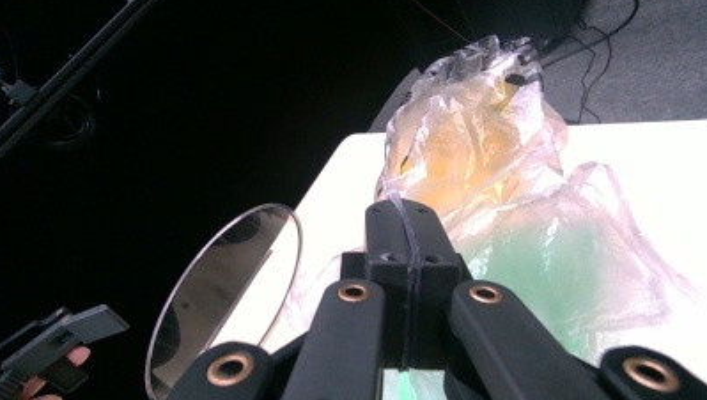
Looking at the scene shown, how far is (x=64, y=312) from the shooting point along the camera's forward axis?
0.976 ft

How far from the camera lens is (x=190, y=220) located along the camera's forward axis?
1115 millimetres

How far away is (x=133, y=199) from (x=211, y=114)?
0.32m

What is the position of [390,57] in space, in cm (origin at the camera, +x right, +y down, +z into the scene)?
(15.1, -57.8, 156.0)

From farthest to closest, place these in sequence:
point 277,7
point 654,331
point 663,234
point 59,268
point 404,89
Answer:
1. point 404,89
2. point 277,7
3. point 59,268
4. point 663,234
5. point 654,331

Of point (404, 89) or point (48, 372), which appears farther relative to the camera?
point (404, 89)

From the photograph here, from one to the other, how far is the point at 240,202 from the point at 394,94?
2.658ft

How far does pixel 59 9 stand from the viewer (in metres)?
0.87

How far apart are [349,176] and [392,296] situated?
0.51 meters

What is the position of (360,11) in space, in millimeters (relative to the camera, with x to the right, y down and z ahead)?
(26, -697, 1420)

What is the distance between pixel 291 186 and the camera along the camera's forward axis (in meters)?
1.33

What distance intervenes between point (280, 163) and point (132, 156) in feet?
1.45

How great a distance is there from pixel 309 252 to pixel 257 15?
3.013ft

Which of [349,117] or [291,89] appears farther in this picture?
[349,117]

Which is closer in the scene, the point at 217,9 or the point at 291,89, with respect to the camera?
the point at 217,9

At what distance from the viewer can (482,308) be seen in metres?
0.07

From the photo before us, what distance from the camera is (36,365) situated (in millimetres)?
273

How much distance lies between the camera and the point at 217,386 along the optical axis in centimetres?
5.2

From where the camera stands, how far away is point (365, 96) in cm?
151.1

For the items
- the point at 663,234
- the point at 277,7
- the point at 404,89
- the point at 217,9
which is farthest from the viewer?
the point at 404,89

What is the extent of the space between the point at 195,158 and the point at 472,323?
1149 mm

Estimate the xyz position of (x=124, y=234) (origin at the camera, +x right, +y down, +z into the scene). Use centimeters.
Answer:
(-60.4, 9.1, 101.4)

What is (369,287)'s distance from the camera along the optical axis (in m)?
0.07
